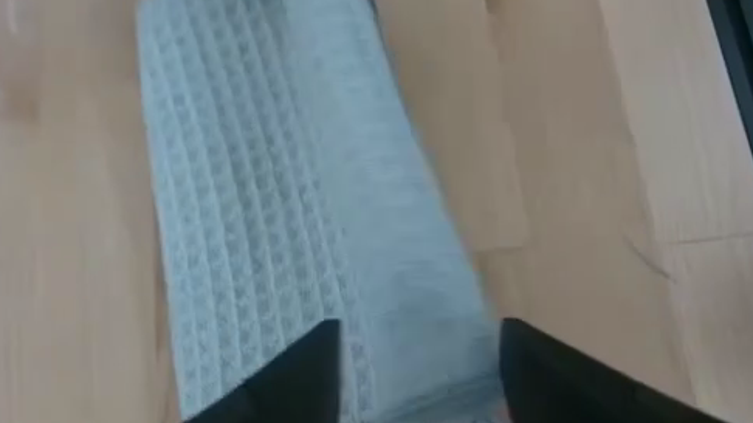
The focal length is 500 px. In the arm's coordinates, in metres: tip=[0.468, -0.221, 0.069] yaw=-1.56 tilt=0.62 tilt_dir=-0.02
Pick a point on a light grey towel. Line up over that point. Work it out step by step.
Light grey towel: at (240, 82)
Where the gripper would land: (404, 363)
Gap right in the picture ≈ -0.062 m
Gap up in the picture ≈ 0.105 m
Picture right, in the arm's axes = (cos(yaw), sin(yaw)) = (cos(-1.56), sin(-1.56)) = (0.011, -1.000)
Picture up, in the arm's axes = (-sin(yaw), cos(yaw)) = (1.000, 0.011)
Move = gap right × picture right + gap up × picture up = -0.062 × (0.011, -1.000) + 0.105 × (1.000, 0.011) = (0.104, 0.063) m
Goal = tip + move = (0.468, -0.221) + (0.104, 0.063) = (0.572, -0.158) m
Distance to move = √(0.104² + 0.063²) = 0.122 m
Lined up before the move (within 0.02 m)? 0.122 ≥ 0.02, so no
